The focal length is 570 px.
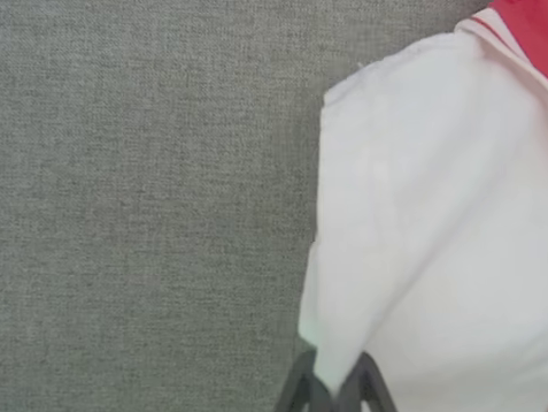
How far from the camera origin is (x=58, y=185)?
19.6 cm

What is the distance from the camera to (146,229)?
0.623 ft

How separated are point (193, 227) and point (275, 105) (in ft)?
0.161

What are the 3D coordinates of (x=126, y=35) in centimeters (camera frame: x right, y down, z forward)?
(-4.9, -5.8, 20.6)

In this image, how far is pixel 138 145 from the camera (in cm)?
19.6

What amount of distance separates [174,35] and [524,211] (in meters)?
0.130

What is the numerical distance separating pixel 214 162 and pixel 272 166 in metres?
0.019

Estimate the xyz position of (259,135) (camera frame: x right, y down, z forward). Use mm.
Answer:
(-4, -23, 193)

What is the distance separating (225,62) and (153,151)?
3.9cm

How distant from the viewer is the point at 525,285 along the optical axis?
144 mm

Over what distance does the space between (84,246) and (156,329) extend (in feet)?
0.118

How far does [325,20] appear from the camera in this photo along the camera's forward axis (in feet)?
0.659

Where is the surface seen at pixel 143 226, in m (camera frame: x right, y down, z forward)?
(-0.042, 0.007, 0.190)

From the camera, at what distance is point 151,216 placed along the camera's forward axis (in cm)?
19.1

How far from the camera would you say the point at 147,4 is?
208 mm

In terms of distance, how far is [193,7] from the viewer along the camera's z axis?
0.206m

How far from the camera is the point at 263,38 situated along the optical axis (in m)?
0.201

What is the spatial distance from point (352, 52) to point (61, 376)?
14.4 centimetres
